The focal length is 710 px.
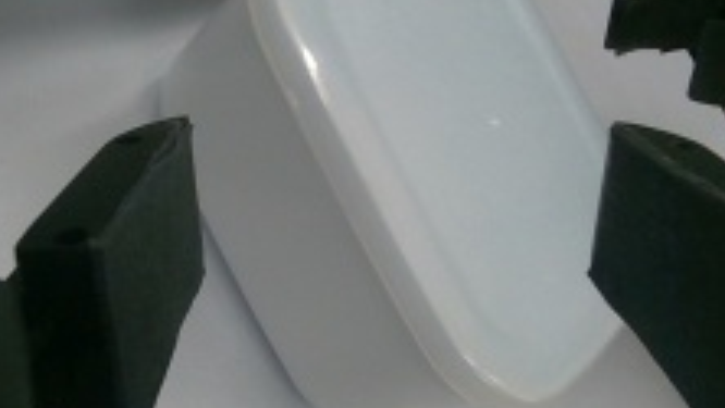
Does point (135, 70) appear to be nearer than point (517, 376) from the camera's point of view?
No

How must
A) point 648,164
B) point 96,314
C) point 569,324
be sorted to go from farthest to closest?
point 569,324
point 648,164
point 96,314

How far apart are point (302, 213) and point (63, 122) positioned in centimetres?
6.7

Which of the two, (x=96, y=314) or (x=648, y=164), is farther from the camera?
(x=648, y=164)

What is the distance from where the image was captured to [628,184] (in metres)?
0.101

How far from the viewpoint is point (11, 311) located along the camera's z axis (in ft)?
0.231

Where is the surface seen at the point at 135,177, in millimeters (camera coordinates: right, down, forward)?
(-28, -3, 88)

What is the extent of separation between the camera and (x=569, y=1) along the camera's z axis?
42.4cm

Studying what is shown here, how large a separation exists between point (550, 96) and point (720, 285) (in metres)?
0.138

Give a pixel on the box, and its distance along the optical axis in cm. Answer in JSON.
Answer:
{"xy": [429, 141], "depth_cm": 16.3}

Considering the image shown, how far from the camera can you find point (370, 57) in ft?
0.528

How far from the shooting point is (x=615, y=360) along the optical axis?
0.308 m

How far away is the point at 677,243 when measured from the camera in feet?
0.297

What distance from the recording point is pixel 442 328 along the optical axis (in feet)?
0.475

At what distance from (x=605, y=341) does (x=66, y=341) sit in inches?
5.47

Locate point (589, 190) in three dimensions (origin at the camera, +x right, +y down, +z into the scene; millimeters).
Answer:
(66, -4, 207)

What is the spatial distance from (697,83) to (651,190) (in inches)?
4.84

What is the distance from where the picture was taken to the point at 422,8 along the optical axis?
184 mm
